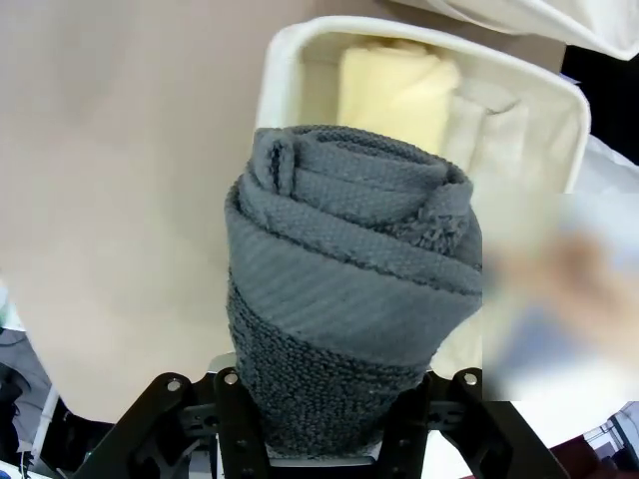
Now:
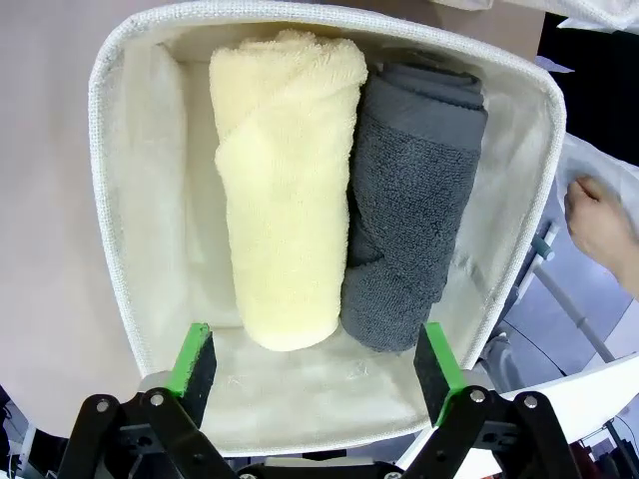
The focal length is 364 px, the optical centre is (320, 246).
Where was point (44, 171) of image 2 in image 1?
[143, 143]
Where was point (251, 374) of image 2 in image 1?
hidden
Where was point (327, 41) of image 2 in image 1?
[432, 56]
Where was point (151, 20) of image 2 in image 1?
[333, 24]
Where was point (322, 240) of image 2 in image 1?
hidden
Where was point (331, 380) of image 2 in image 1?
hidden
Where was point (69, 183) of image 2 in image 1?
[169, 156]
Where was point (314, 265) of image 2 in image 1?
hidden
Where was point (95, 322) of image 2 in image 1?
[169, 293]
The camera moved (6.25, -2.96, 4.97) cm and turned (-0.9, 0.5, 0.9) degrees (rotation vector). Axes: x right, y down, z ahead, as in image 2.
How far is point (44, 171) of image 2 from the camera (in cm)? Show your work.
Same point in image 1: (143, 143)
Lens distortion: too large to triangulate
Depth ≈ 22.2 cm
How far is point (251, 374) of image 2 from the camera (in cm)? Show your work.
Same point in image 1: hidden, so can't triangulate
Depth ≈ 29.8 cm
